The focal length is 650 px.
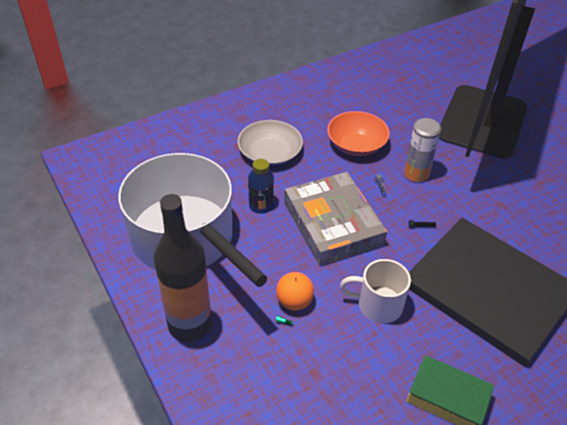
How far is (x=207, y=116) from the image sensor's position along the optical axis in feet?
4.849

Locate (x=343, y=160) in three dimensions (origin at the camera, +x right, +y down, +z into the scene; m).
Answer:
(0.128, -0.111, 1.387)

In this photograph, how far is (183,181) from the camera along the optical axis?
4.167 feet

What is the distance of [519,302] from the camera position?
1118mm

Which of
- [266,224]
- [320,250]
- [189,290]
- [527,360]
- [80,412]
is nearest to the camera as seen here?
[189,290]

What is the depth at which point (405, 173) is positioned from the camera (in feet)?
4.426

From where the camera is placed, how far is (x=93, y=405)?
1836 millimetres

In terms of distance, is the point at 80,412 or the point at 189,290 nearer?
the point at 189,290

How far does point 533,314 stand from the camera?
1101mm

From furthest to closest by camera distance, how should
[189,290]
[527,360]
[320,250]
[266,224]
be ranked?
[266,224]
[320,250]
[527,360]
[189,290]

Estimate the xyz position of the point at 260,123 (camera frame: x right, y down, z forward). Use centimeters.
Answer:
(-5.2, -19.6, 142.0)

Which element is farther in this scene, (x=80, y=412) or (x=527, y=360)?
(x=80, y=412)

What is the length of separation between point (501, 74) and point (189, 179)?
68.7 centimetres

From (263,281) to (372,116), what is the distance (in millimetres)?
578

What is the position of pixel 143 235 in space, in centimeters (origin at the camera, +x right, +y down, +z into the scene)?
(-24.0, 3.9, 111.0)

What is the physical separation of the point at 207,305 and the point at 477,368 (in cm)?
45.3

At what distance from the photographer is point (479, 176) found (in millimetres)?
1362

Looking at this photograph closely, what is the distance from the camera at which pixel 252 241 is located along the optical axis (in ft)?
4.034

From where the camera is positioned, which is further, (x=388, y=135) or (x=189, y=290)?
(x=388, y=135)

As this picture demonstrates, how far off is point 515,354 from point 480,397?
119mm

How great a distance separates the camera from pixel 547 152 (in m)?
1.417

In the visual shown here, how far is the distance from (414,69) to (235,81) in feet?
4.578

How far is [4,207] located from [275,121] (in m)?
1.365
